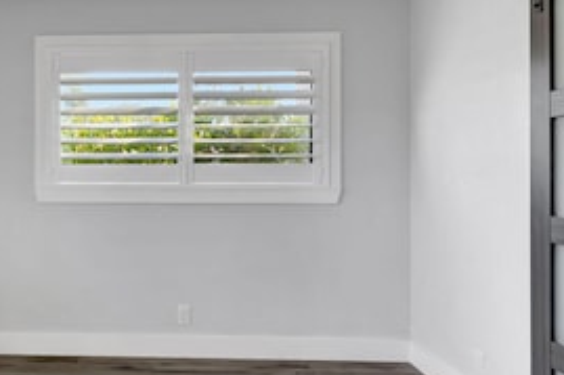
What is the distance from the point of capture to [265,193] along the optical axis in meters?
4.48

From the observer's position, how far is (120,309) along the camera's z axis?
14.4 ft

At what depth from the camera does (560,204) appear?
280cm

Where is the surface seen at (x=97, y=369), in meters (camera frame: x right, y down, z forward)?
(-1.18, 1.17, 4.07)

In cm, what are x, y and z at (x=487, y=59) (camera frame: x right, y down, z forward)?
(97, -63, 350)

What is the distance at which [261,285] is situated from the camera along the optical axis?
4508mm

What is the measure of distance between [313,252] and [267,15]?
1619 millimetres

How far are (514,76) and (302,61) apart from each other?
162 cm

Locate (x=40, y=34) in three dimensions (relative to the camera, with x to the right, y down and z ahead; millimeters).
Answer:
(-1650, -1049, 4319)

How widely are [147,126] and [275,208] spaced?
1023 mm

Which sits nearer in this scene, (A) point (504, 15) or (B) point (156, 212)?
(A) point (504, 15)

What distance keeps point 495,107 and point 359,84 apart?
1322 millimetres

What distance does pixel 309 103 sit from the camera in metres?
4.55

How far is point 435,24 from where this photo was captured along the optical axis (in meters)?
4.20

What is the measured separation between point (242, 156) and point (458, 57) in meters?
1.45

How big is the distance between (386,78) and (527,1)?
1.56m

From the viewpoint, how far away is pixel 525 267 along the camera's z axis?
3178 millimetres

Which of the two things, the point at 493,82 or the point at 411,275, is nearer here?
the point at 493,82

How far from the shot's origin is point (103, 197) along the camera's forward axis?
14.3 feet

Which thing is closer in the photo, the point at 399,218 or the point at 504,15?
the point at 504,15

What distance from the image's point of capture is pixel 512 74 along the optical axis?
3.26m
